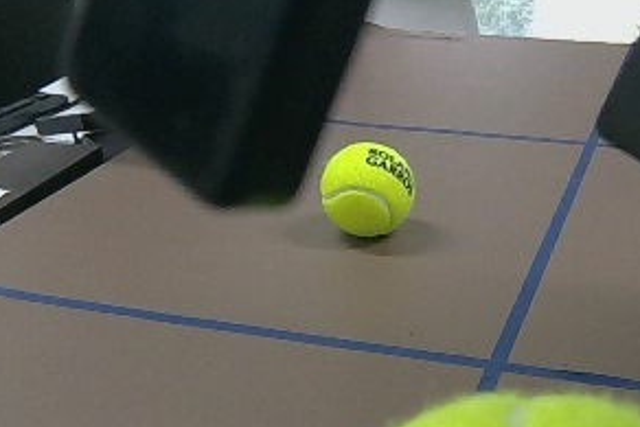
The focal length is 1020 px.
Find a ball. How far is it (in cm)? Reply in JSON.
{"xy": [369, 180], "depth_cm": 71.2}
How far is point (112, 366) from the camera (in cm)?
58.1
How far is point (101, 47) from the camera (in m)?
0.111
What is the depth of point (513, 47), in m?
1.255
